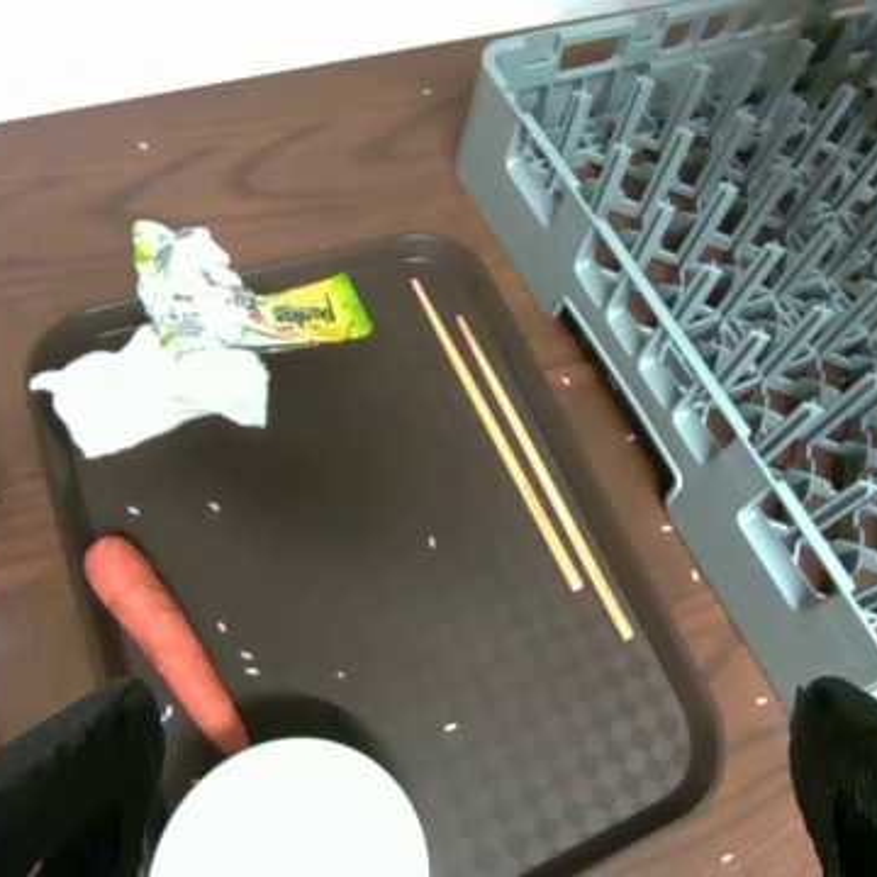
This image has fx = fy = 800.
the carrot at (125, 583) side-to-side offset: left by 182 millimeters
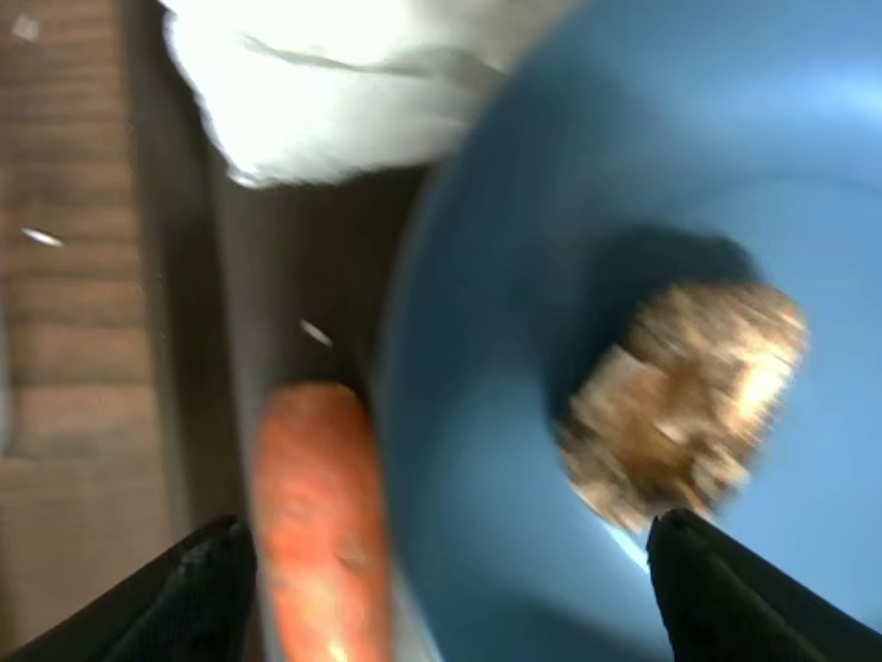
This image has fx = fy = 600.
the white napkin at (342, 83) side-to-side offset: left by 27 millimeters
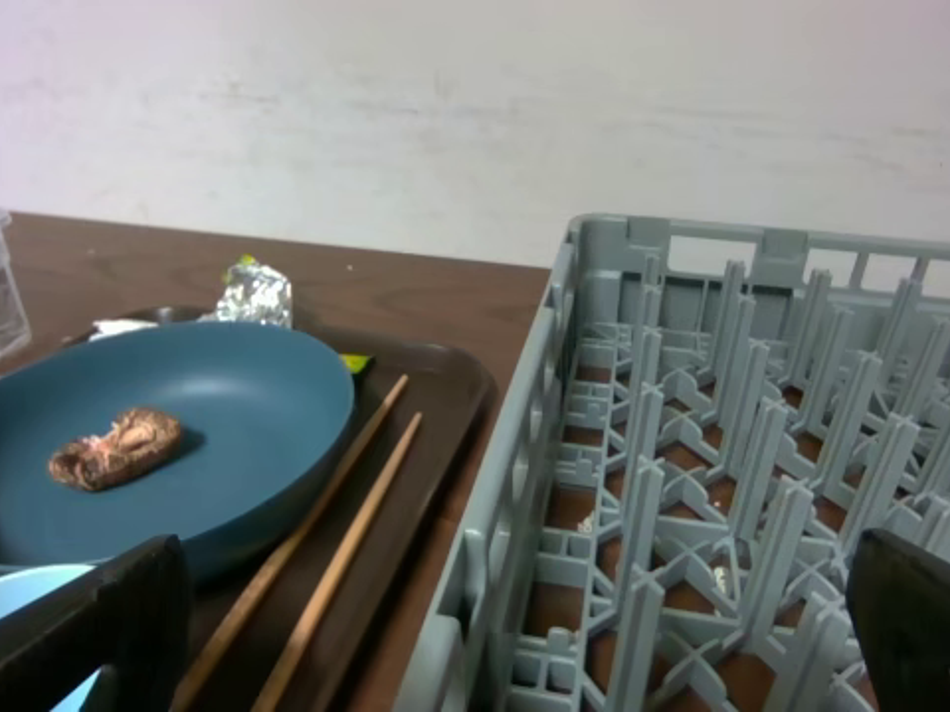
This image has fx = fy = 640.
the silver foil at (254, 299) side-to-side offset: left by 201 millimeters
